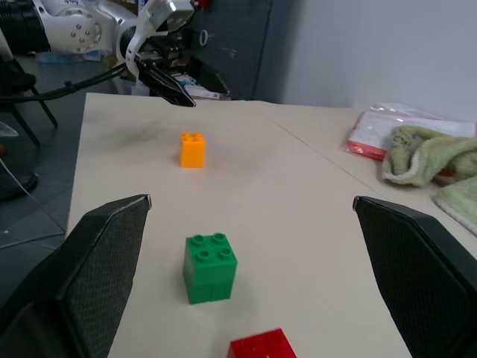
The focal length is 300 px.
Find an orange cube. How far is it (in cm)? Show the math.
Location: (193, 149)
Opposite edges: (191, 168), (193, 133)
Span in pixels = √((193 - 191)² + (168 - 133)²) = 35 px
True span ≈ 4.6 cm
Distance = focal length × true span / span in pixels = 300 × 4.6 / 35 = 39.4 cm
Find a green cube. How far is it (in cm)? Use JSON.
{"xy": [210, 268], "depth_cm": 19.5}
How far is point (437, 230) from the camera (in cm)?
6.7
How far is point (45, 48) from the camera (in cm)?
32.8
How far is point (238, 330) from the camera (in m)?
0.197
